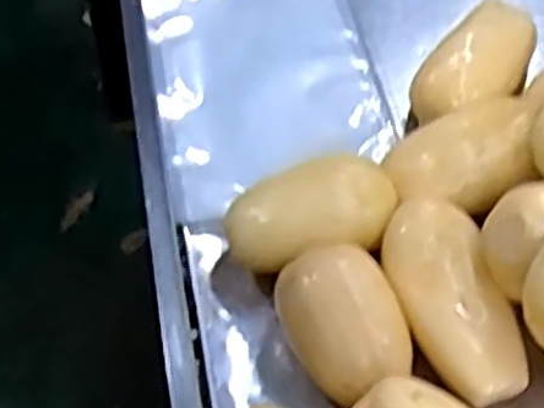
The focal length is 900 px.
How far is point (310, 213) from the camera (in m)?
0.663
